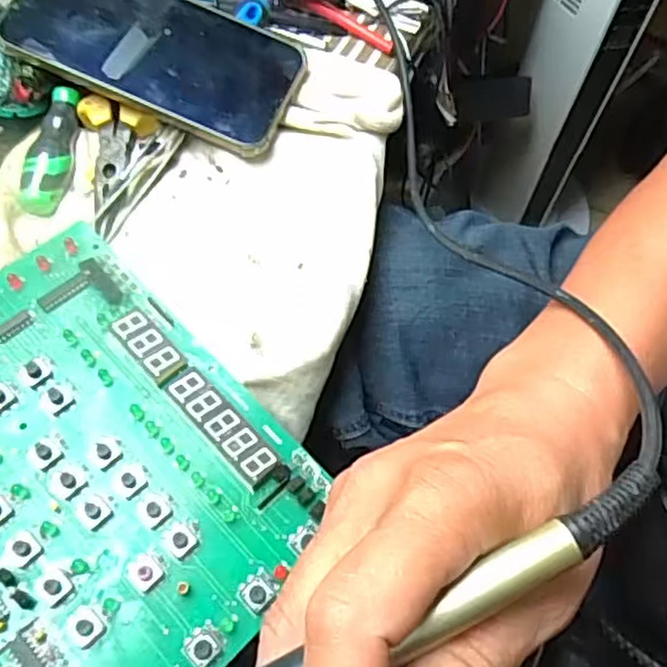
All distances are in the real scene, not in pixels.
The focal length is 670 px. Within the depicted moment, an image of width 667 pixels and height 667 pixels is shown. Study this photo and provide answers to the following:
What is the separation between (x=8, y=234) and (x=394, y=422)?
249mm

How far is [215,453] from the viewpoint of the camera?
0.320 meters

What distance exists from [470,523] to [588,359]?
0.317ft

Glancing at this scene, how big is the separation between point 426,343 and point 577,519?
241 millimetres

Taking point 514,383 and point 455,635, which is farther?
point 514,383

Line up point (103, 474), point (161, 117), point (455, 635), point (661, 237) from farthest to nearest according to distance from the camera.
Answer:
point (161, 117), point (103, 474), point (661, 237), point (455, 635)

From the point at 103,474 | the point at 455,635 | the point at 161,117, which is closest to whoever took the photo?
the point at 455,635

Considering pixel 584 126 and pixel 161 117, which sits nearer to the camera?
pixel 161 117

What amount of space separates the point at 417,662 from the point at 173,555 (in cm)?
15.7

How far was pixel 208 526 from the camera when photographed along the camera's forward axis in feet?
1.010

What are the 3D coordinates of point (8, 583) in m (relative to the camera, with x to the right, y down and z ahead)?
(-0.135, 0.104, 0.287)

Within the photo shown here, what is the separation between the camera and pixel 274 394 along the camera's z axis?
0.351 meters

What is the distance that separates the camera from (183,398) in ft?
1.059

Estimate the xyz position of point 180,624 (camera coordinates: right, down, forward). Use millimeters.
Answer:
(-64, 122, 290)

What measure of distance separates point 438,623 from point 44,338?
24.4cm

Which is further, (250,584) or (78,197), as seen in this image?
(78,197)

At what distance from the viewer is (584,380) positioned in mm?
238

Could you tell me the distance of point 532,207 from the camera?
1032 millimetres

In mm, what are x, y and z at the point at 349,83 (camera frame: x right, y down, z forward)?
(10, -155, 413)

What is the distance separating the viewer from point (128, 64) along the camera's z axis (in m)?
0.381

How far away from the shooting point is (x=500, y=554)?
0.591 feet

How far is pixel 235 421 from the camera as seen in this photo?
0.321 meters

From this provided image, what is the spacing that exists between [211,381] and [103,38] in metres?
0.210
